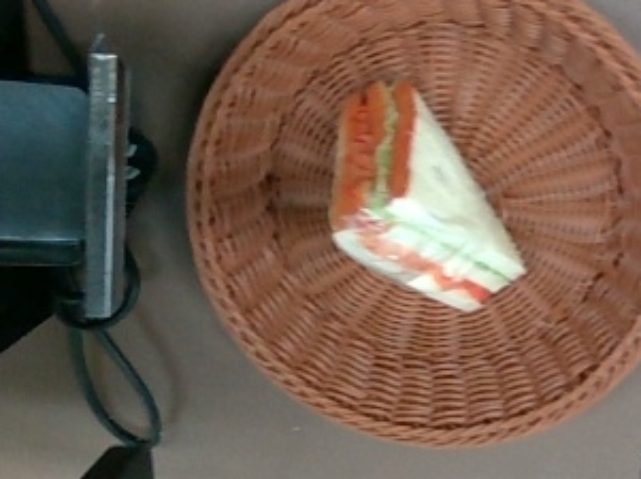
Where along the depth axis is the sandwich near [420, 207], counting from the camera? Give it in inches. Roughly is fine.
16 inches or so.
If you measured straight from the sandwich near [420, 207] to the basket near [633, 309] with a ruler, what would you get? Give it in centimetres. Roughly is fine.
Looks like 16 centimetres.
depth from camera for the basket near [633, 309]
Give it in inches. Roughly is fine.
Looks like 18 inches.
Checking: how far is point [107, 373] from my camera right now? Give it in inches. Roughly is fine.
Looks like 25 inches.
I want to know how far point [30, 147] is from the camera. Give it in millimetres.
That's 491 millimetres.
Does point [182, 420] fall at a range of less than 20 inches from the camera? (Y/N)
N
